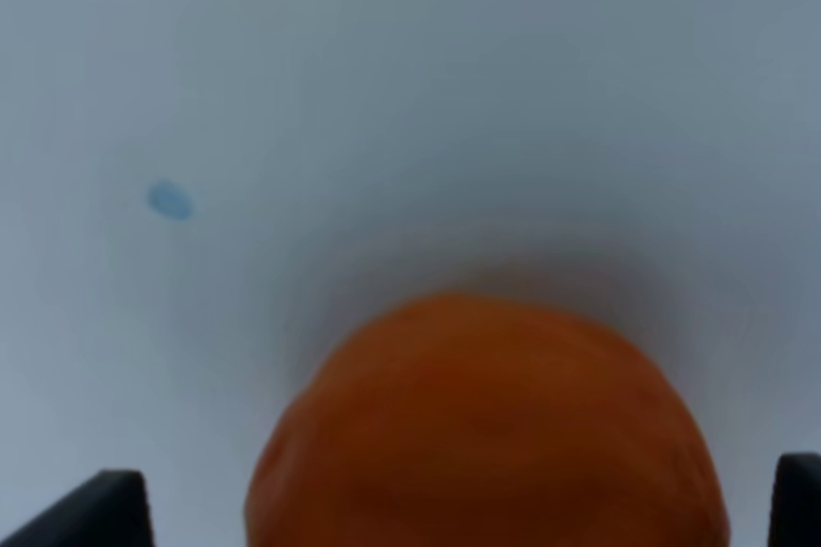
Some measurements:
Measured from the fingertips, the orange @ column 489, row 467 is 0.012 m away.
